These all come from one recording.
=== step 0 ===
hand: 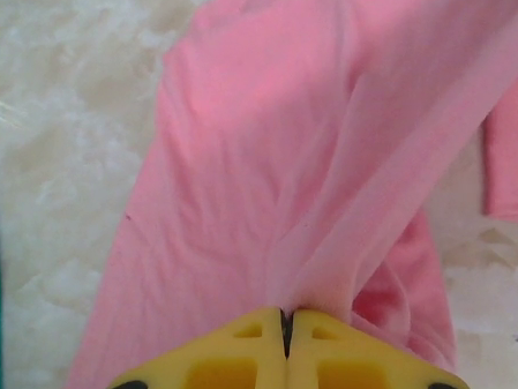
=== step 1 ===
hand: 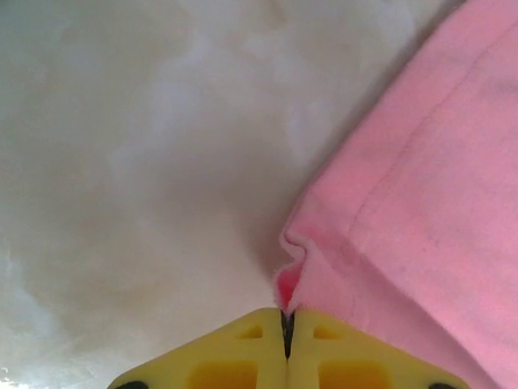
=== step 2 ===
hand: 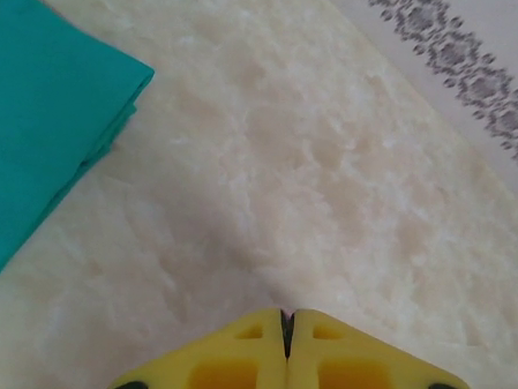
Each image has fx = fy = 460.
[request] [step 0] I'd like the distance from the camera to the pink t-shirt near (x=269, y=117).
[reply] 26.5 cm
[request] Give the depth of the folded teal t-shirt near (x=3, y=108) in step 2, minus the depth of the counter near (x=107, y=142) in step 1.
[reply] 18.1 cm
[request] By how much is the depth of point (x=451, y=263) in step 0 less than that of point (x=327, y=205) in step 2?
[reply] 23.8 cm
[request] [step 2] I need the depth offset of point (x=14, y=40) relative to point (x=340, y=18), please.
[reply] -24.8 cm
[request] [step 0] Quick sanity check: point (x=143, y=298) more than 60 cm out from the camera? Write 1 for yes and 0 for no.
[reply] 0
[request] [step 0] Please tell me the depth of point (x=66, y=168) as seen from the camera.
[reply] 33.0 cm
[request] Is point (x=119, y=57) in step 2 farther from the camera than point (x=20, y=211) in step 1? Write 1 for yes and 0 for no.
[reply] 1
